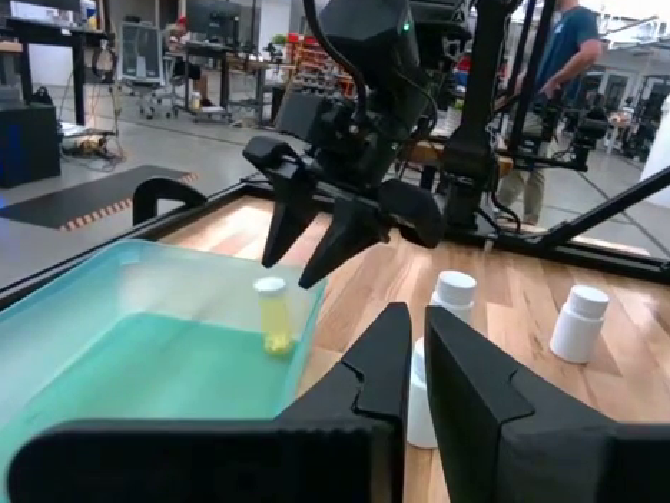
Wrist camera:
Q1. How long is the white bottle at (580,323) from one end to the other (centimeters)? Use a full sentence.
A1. The estimate for the length of the white bottle at (580,323) is 7.8 centimetres.

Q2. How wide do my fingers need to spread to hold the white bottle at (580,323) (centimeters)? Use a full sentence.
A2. In reality, the white bottle at (580,323) is 4.0 centimetres wide.

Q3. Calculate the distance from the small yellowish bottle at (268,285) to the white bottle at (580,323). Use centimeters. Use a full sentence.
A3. As the crow flies, the small yellowish bottle at (268,285) to the white bottle at (580,323) is 30.1 centimetres.

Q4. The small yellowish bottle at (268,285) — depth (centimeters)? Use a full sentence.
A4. From the viewpoint of this photo, the small yellowish bottle at (268,285) is 38.2 centimetres away.

